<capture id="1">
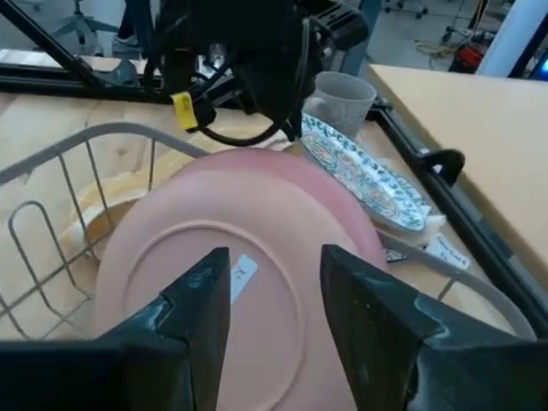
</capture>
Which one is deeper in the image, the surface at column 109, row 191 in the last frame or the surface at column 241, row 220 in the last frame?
For the surface at column 241, row 220 in the last frame versus the surface at column 109, row 191 in the last frame, the deeper object is the surface at column 109, row 191 in the last frame.
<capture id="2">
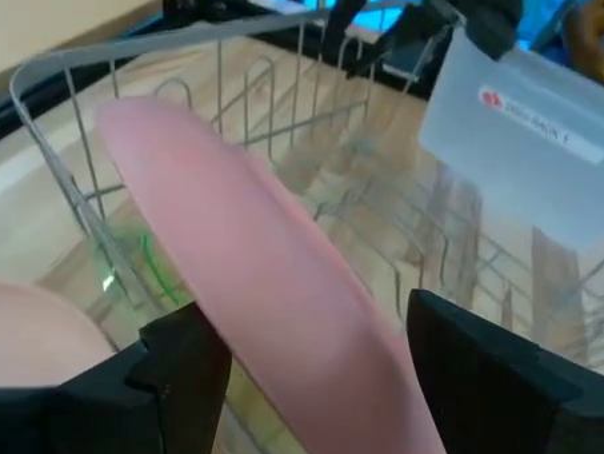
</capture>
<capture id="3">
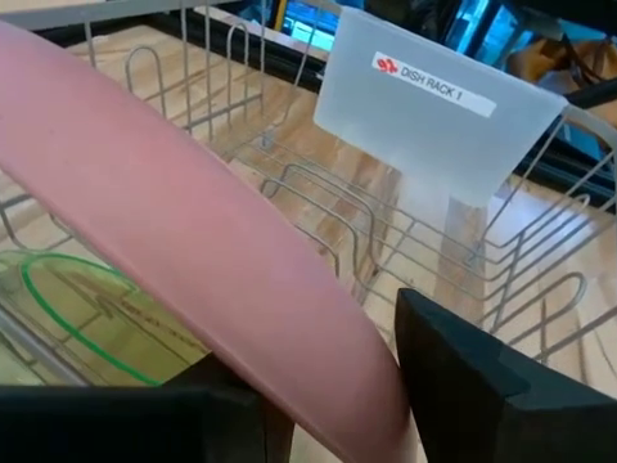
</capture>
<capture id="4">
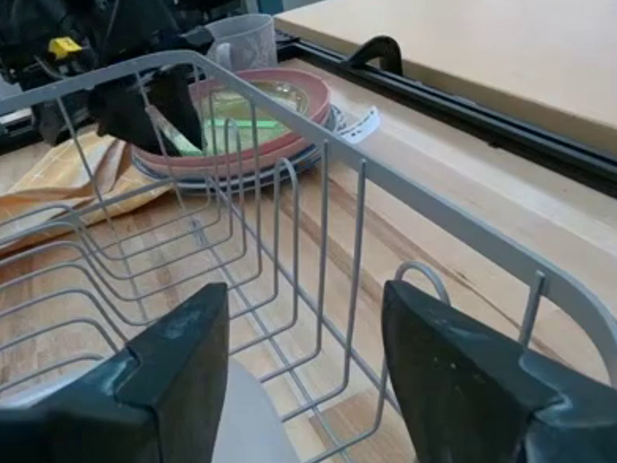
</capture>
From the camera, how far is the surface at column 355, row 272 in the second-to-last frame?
The surface at column 355, row 272 in the second-to-last frame appears at a camera distance of 34.2 cm.
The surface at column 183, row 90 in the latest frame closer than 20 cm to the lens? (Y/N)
N
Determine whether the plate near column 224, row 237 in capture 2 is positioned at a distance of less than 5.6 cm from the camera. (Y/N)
N
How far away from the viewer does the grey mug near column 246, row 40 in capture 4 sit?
The distance from the camera to the grey mug near column 246, row 40 in capture 4 is 61.7 cm.
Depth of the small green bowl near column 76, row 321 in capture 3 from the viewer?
The camera's distance to the small green bowl near column 76, row 321 in capture 3 comes out to 24.4 cm.
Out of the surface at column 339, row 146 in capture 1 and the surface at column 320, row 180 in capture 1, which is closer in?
Looking at the surface at column 339, row 146 in capture 1 and the surface at column 320, row 180 in capture 1, the camera sits closer to the surface at column 320, row 180 in capture 1.
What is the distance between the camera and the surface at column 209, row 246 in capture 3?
The surface at column 209, row 246 in capture 3 has a depth from the camera of 6.3 cm.
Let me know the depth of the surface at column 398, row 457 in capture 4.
The surface at column 398, row 457 in capture 4 appears at a camera distance of 24.6 cm.
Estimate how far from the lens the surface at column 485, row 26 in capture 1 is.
From the lens, the surface at column 485, row 26 in capture 1 is about 387.6 cm away.
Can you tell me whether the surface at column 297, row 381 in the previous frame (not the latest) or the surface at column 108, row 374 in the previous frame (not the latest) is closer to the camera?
From the camera's viewpoint, the closer of the surface at column 297, row 381 in the previous frame (not the latest) and the surface at column 108, row 374 in the previous frame (not the latest) is the surface at column 297, row 381 in the previous frame (not the latest).
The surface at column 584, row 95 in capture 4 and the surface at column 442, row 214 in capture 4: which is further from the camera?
Out of the surface at column 584, row 95 in capture 4 and the surface at column 442, row 214 in capture 4, the one further from the camera is the surface at column 584, row 95 in capture 4.
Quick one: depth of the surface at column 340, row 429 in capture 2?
Seen from the camera, the surface at column 340, row 429 in capture 2 lies at a depth of 7.8 cm.
